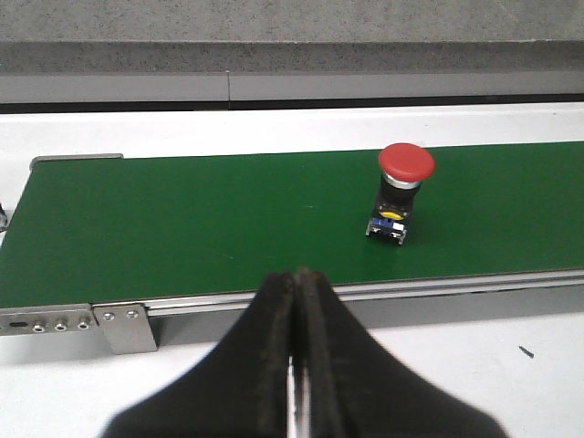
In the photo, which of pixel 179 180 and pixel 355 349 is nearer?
pixel 355 349

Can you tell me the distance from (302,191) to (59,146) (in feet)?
1.001

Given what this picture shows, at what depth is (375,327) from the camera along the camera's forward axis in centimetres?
38.3

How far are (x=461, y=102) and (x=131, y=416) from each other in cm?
63.6

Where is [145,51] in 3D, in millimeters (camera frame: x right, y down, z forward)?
(-166, -166, 508)

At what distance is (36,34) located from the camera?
0.495 m

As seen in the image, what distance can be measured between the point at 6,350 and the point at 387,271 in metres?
0.301

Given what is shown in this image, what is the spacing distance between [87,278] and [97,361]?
0.074 metres

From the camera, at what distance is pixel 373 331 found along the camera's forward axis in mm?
380

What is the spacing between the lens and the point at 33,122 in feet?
1.773

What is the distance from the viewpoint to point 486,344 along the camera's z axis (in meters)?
0.376

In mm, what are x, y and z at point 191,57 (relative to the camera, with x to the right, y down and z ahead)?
(-117, -164, 519)

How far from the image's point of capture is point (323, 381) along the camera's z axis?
0.239 feet

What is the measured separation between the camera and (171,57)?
517 mm

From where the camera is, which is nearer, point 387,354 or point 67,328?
point 387,354

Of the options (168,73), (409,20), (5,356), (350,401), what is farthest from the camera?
(409,20)

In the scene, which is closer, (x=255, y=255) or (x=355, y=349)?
(x=355, y=349)

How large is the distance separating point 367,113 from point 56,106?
1.295ft

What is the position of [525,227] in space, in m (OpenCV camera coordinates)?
(0.193, 0.024, 0.376)

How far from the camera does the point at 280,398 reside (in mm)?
70

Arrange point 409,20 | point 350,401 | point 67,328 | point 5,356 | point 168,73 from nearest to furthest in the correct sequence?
point 350,401 < point 67,328 < point 5,356 < point 168,73 < point 409,20

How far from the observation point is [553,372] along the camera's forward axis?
36.1 cm

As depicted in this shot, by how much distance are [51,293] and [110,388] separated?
8.5 cm
